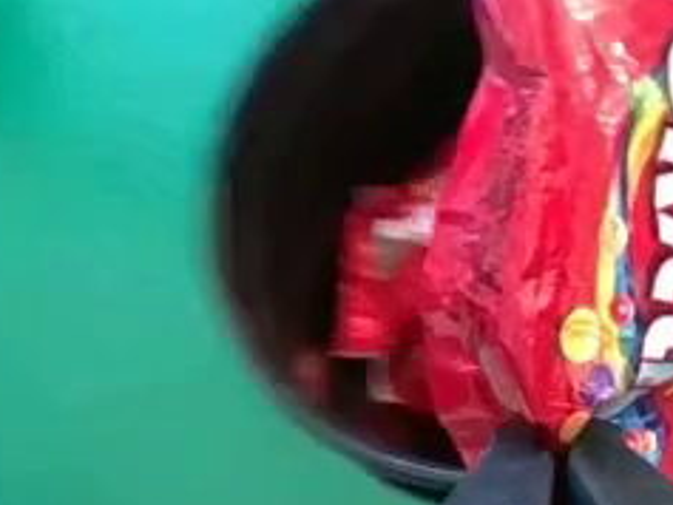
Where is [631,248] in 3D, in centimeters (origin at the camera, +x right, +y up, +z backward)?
(3.3, 0.1, -10.1)

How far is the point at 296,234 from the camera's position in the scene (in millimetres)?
271

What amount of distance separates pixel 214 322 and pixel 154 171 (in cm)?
7.3

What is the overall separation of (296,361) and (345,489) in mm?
87

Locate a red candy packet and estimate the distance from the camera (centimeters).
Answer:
[657,219], 10.2 centimeters

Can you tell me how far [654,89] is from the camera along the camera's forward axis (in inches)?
4.08

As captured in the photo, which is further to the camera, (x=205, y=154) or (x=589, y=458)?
(x=205, y=154)

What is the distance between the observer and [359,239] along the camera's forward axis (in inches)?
10.89

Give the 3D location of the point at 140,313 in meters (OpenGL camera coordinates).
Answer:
(-0.074, -0.024, -0.371)

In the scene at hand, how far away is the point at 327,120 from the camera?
0.265 m

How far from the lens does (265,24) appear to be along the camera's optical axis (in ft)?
1.299

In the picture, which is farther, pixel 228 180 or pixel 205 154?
pixel 205 154

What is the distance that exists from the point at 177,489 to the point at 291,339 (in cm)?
11.6

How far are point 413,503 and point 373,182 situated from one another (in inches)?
4.28

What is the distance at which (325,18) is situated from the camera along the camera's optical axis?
0.243 m

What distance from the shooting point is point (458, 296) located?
4.19 inches

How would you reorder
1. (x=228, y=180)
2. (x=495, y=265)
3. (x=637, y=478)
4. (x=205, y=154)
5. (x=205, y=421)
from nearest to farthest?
1. (x=637, y=478)
2. (x=495, y=265)
3. (x=228, y=180)
4. (x=205, y=421)
5. (x=205, y=154)

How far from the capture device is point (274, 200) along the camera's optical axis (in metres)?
0.260
